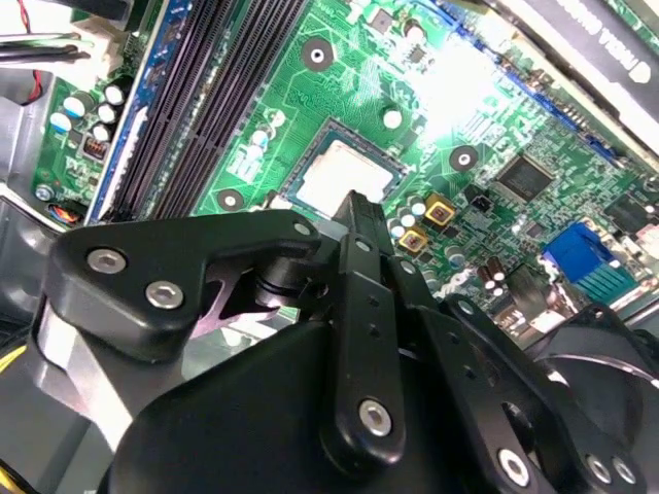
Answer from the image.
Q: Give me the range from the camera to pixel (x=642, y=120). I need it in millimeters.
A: Pixel (x=642, y=120) sits about 94 mm away.
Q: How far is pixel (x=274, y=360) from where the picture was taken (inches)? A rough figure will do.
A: Depth: 3 in.
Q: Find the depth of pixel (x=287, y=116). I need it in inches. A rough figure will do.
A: Depth: 7 in.
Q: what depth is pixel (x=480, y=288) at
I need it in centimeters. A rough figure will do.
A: Its depth is about 22 cm.
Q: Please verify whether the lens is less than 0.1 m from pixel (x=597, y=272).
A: no
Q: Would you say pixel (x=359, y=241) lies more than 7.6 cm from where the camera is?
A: yes
